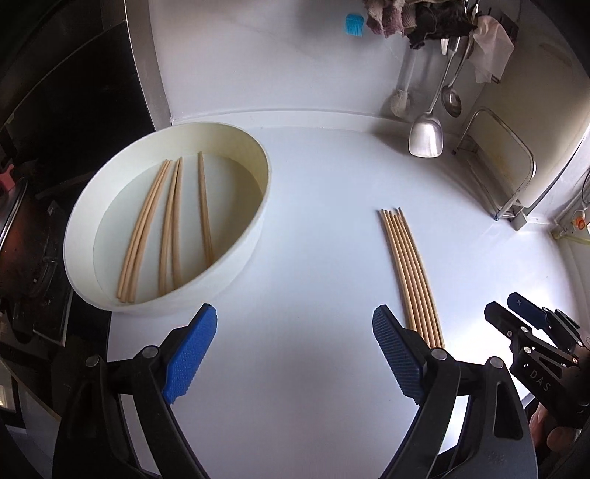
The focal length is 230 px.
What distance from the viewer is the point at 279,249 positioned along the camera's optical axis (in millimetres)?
273

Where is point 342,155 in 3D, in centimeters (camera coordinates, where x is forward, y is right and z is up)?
(37.7, 8.6, 16.3)

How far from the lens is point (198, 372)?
191 mm

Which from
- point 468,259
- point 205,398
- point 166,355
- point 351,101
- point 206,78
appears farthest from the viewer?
point 351,101

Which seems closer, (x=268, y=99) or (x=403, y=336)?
(x=403, y=336)

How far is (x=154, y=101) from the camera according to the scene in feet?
0.945

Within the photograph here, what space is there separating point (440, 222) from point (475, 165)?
10.07 inches

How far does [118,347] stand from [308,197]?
1.071 feet

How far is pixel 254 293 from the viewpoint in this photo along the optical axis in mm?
242

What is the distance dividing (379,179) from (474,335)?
0.286 meters

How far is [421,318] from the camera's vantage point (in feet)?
0.752

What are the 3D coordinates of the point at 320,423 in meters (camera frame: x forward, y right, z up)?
(0.173, 0.025, -0.174)

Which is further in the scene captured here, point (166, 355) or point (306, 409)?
point (306, 409)

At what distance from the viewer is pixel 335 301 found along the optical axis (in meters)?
0.242

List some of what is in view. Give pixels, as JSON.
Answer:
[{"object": "round white tub", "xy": [254, 235]}]

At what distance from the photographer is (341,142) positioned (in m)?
0.399

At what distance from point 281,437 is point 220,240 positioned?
22.2cm

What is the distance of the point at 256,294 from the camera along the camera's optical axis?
0.242 metres
